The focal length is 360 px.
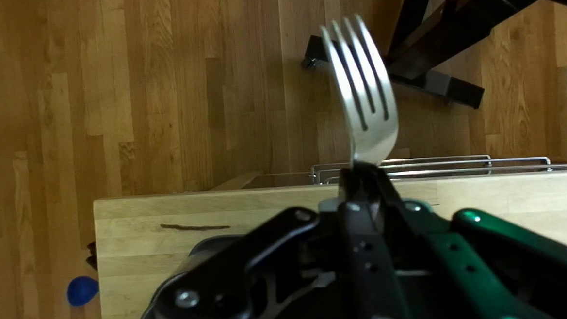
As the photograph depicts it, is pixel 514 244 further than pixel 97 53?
No

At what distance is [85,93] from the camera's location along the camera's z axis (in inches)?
53.26

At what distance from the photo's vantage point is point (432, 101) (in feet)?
4.24

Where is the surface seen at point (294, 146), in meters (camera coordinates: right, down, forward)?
(0.040, -0.048, 1.328)

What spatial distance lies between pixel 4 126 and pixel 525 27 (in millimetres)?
1963

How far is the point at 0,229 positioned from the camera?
136.9 cm

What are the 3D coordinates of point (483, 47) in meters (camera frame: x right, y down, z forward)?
(0.735, -0.411, 1.278)

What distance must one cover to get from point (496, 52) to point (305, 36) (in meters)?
0.70

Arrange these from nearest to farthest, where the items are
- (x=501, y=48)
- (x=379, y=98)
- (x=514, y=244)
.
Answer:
(x=514, y=244) → (x=379, y=98) → (x=501, y=48)

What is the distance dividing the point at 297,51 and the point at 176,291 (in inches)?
51.04

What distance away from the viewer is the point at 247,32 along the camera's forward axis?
1.31 m

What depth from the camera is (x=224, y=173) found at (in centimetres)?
134.6

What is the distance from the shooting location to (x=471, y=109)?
1.29m

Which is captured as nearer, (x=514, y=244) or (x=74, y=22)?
(x=514, y=244)

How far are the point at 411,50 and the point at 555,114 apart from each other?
785mm

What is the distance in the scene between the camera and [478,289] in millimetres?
78

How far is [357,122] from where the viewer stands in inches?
5.77

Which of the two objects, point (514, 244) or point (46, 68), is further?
point (46, 68)

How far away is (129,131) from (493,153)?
4.448ft

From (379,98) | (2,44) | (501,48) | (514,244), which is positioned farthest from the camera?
(2,44)

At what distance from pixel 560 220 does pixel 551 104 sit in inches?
43.76

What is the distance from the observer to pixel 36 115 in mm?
1360

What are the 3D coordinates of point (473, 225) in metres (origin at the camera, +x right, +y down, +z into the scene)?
(0.061, 0.021, 0.113)
